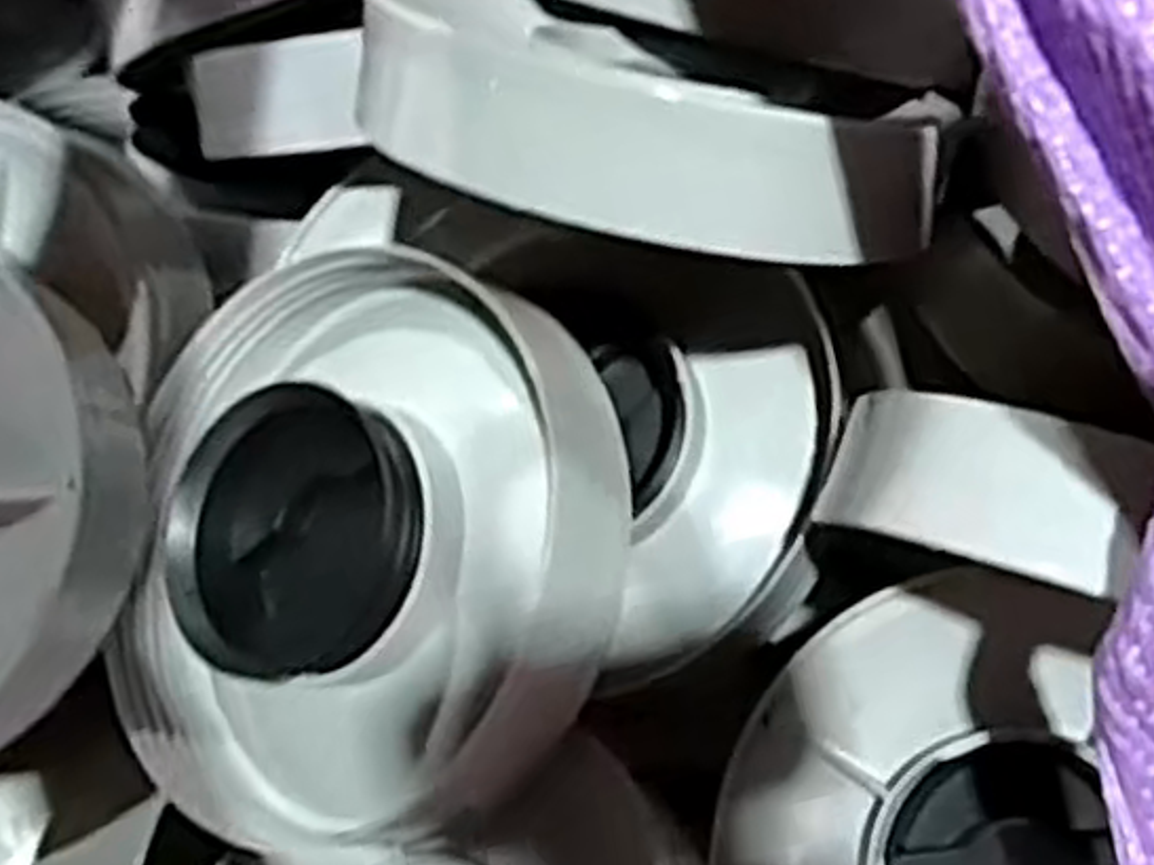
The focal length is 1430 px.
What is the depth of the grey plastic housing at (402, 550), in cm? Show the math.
Edge pixels: (368, 249), (368, 844)
Real size ≈ 15.6 cm
Size in pixels = 844 − 249 = 595 px
Depth = focal length × real size ÷ size in pixels = 1430 × 15.6 ÷ 595 = 37.5 cm
